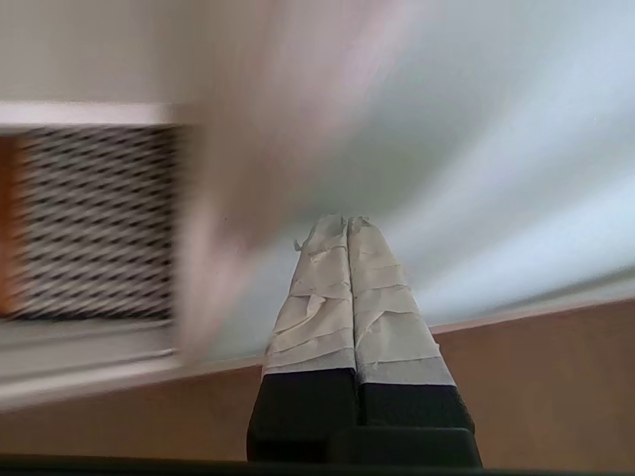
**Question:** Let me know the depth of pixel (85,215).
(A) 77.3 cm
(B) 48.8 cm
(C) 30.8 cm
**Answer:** (B)

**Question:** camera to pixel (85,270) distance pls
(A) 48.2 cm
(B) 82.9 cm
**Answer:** (A)

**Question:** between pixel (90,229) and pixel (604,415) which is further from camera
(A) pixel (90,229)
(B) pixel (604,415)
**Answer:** (B)

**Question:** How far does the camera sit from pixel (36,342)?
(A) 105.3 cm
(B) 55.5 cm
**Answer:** (B)

